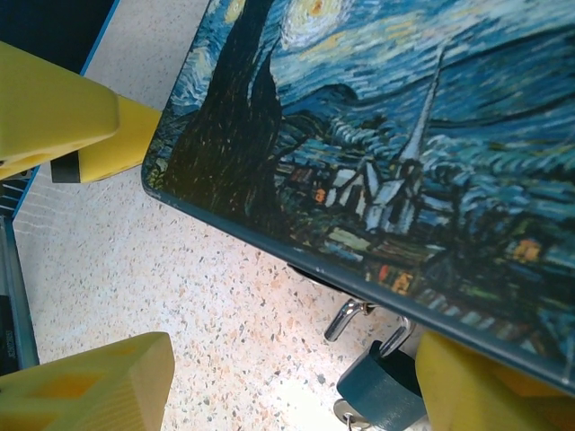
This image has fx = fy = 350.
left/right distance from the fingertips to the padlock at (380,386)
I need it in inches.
That's 1.1 in right.

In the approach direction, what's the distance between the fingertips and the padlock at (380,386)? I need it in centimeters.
Around 0.6 cm forward.

